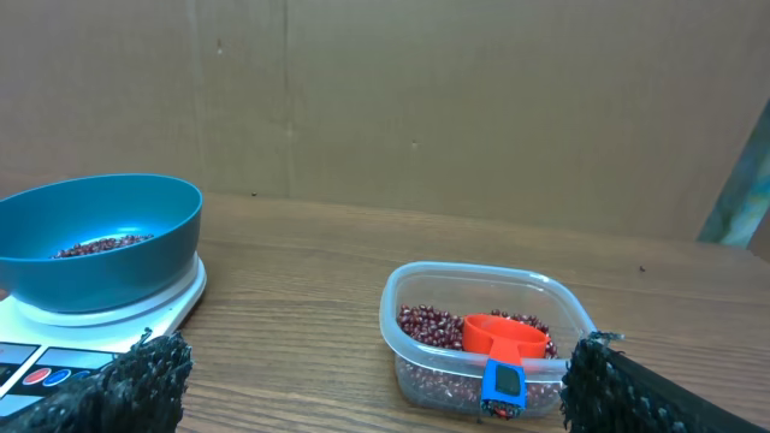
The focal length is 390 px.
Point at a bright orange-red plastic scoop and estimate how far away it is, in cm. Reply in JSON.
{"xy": [509, 343], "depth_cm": 26.6}
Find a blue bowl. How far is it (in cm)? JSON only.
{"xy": [76, 211], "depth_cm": 38.4}
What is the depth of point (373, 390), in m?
0.310
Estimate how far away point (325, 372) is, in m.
0.323
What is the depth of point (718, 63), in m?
0.505
